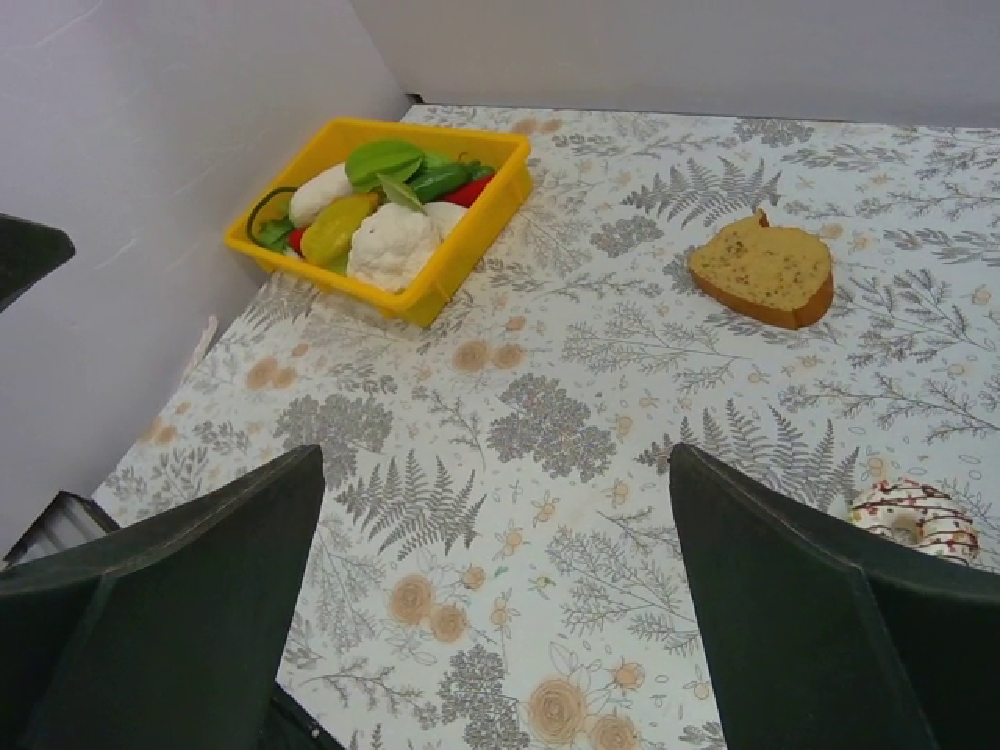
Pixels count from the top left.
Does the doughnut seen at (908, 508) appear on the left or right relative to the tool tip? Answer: Right
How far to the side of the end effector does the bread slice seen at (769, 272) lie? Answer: Right by 22cm
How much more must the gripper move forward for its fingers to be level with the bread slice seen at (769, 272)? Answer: About 31cm
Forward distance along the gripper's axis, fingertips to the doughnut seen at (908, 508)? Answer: About 10cm
